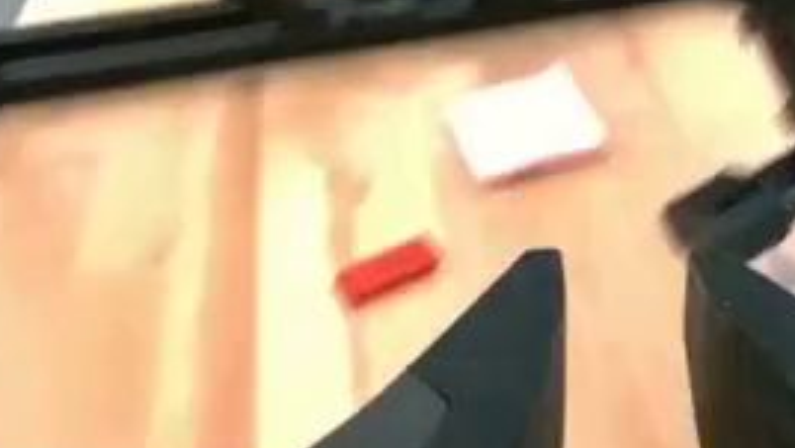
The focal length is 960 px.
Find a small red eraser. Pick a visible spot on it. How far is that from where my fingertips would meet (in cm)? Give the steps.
Where the fingertips would meet: at (623, 282), depth ≈ 10.9 cm
Small red eraser: at (390, 268), depth ≈ 46.0 cm
Forward = object depth - fingertip depth = 46.0 - 10.9 = 35.1 cm
Right of the fingertips ≈ -7.8 cm
Down from the fingertips ≈ 5.3 cm
Distance = sqrt(forward^2 + right^2 + down^2) = sqrt(35.1^2 + (-7.8)^2 + 5.3^2) = 36.3 cm
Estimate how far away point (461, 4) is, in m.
0.649
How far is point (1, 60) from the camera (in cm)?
61.9
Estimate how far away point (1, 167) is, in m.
0.553
